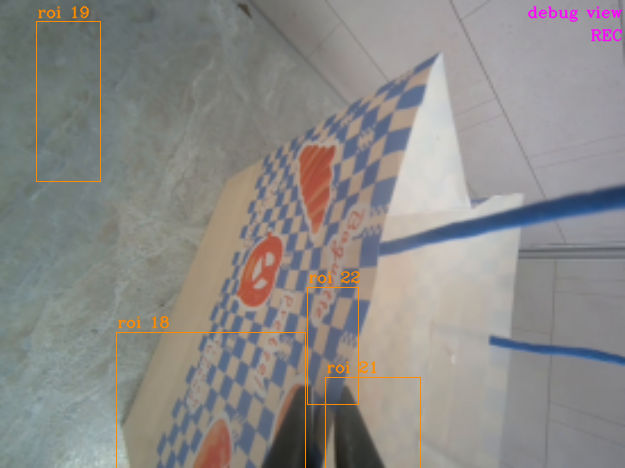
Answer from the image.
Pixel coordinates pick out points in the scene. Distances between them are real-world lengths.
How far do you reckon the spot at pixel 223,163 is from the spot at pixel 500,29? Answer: Estimated: 39.5 cm.
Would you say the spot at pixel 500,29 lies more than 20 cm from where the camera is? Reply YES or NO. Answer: YES
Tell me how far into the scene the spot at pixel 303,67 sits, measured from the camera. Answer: That's 40.4 cm.
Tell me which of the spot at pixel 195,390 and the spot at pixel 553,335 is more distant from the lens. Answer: The spot at pixel 553,335 is farther.
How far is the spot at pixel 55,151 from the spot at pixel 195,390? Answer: Just about 23.7 cm.
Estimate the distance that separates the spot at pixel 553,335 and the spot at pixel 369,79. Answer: roughly 80.1 cm
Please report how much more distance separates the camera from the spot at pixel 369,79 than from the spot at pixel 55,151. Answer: Depth difference is 22.3 cm.
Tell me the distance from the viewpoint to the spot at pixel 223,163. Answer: 33.3 cm or so.
